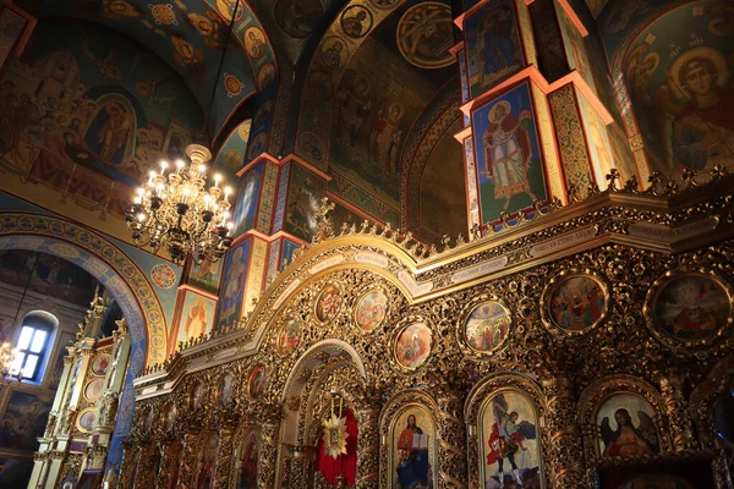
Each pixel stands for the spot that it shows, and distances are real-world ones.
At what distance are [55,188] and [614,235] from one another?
38.6 feet

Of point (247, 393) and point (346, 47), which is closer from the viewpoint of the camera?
point (247, 393)

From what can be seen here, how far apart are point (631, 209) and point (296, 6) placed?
32.5ft

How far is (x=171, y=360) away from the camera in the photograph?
32.0 ft

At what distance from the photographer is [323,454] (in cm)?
686

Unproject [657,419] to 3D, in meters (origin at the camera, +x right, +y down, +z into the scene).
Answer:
(2.24, 1.35, 4.07)

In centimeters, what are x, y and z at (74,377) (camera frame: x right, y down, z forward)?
(-1105, 500, 1988)

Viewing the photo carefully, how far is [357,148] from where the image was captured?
13578 millimetres

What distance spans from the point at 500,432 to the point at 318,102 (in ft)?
31.4

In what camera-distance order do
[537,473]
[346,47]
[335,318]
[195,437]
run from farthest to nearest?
[346,47]
[195,437]
[335,318]
[537,473]

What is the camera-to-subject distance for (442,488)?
5055 mm

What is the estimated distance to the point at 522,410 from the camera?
16.1 ft

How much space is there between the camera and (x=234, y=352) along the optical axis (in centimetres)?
845

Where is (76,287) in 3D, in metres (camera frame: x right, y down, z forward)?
(-12.66, 1.89, 22.97)

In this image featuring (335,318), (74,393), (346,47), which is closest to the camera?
(335,318)

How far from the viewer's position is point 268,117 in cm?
1239

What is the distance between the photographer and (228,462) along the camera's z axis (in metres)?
7.73

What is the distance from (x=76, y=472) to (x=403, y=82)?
15939mm

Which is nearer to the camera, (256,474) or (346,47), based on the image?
(256,474)

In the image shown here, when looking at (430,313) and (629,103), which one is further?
(629,103)

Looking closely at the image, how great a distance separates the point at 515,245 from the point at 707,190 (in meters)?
1.72

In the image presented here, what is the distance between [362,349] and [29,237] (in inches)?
344

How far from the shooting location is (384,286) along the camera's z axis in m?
6.62
